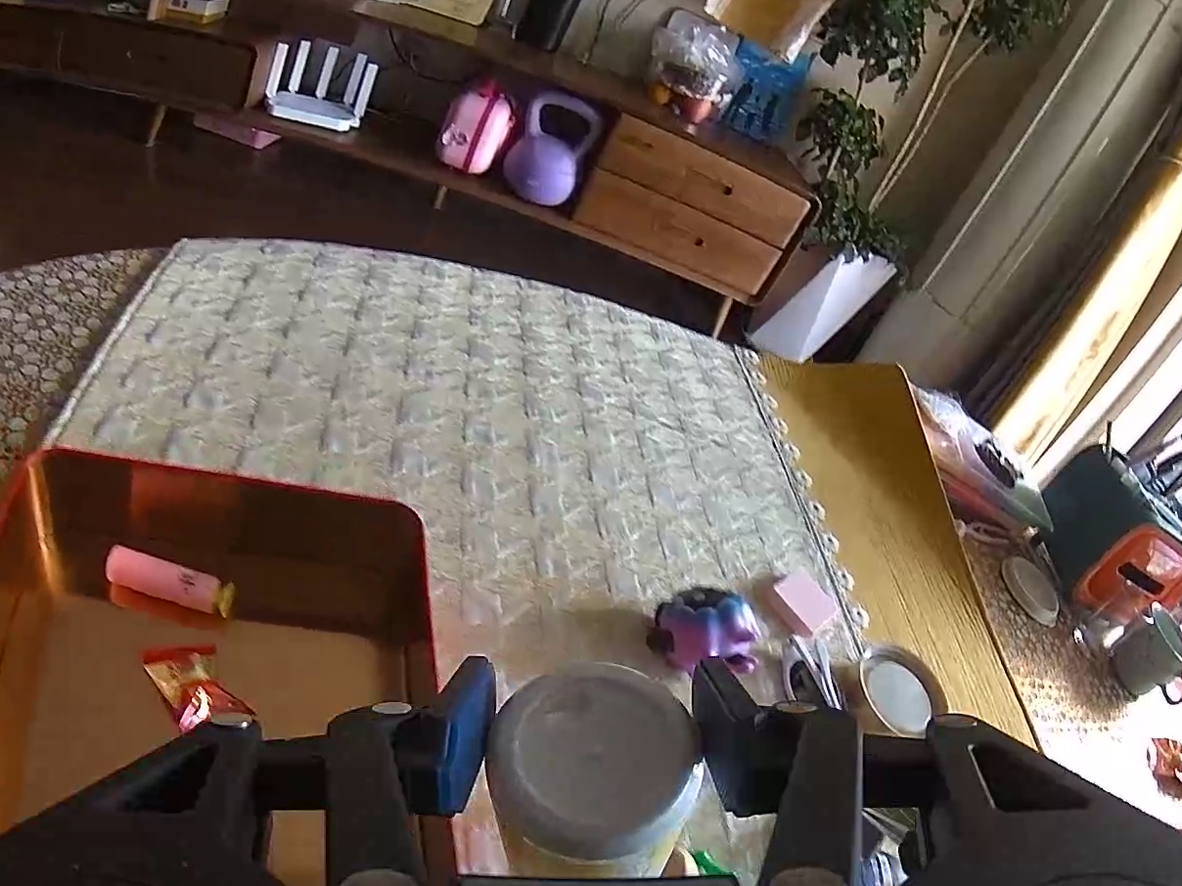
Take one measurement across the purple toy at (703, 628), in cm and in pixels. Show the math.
Physical size ≈ 5.7 cm
Edge pixels: (653, 633), (759, 624)
Apparent size = √((759 − 653)² + (633 − 624)²) = 106 px
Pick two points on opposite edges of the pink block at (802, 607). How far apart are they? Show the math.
Physical size ≈ 4.6 cm
Edge pixels: (776, 577), (822, 629)
Apparent size = √((822 − 776)² + (629 − 577)²) = 69 px
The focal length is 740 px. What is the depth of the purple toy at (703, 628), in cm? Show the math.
Depth = focal length × physical size ÷ apparent size = 740 × 5.7 ÷ 106 = 39.8 cm
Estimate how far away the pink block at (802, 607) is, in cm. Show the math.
Depth = focal length × physical size ÷ apparent size = 740 × 4.6 ÷ 69 = 49.3 cm
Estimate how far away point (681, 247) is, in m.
1.671
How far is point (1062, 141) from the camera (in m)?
1.361
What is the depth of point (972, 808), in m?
0.068
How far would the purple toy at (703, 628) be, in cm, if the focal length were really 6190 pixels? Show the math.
Depth = focal length × physical size ÷ apparent size = 6190 × 5.7 ÷ 106 = 332.9 cm
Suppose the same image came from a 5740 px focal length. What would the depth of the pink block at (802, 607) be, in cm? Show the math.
Depth = focal length × physical size ÷ apparent size = 5740 × 4.6 ÷ 69 = 382.7 cm
